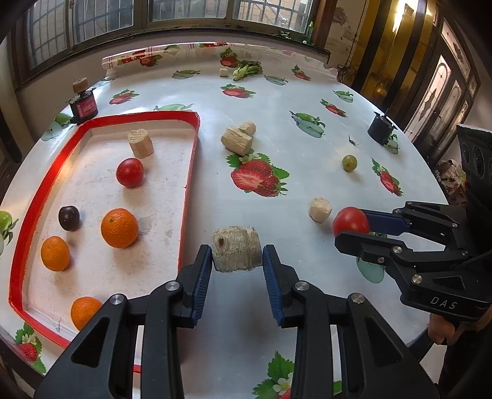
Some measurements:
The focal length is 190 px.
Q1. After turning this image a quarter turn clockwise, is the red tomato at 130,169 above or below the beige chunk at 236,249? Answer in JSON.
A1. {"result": "above"}

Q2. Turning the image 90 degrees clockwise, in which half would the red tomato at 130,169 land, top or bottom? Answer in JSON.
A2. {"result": "top"}

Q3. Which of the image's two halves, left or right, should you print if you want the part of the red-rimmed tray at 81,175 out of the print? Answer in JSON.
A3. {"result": "right"}

